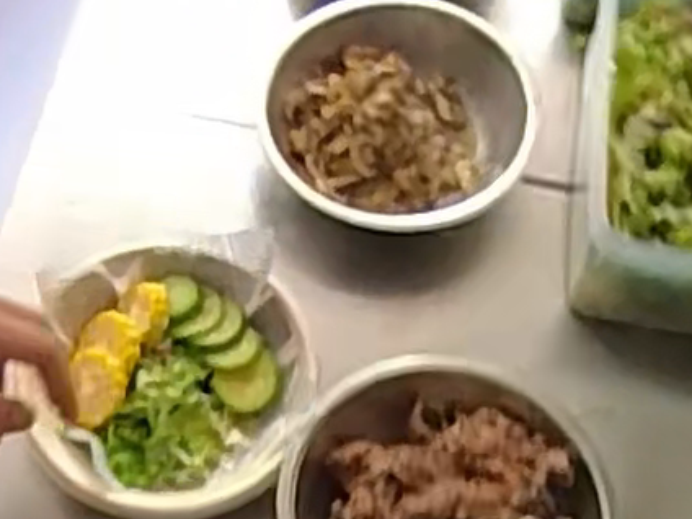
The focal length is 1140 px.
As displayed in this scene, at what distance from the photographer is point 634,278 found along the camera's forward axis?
706 mm

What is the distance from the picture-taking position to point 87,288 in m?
0.71

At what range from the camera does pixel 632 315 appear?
75.2 centimetres

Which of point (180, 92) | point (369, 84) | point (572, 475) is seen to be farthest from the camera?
point (180, 92)

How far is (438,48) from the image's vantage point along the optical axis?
2.713 ft

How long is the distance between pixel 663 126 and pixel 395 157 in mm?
165

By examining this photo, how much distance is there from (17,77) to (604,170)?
3.936 feet

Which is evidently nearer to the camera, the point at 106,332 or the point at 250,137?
the point at 106,332

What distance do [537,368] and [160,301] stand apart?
272mm

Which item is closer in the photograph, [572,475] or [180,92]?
[572,475]

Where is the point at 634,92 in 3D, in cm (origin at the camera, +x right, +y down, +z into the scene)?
(17.6, -10.1, 75.6)

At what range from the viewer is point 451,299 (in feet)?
2.67

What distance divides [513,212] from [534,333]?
0.278 ft

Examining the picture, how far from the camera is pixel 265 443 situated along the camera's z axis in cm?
68.7

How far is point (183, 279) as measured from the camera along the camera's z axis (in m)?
0.72

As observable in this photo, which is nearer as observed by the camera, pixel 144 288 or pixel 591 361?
pixel 144 288

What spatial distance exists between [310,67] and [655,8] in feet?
0.74

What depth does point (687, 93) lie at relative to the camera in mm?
752

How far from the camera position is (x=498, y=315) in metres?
0.81

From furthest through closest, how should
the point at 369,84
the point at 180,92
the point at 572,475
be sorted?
the point at 180,92 → the point at 369,84 → the point at 572,475

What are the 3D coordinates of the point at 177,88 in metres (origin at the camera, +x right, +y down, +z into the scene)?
(-0.202, -0.202, 1.374)

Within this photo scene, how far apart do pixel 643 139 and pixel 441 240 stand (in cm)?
15.1

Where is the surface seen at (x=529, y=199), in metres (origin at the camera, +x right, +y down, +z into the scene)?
(0.123, -0.039, 0.815)
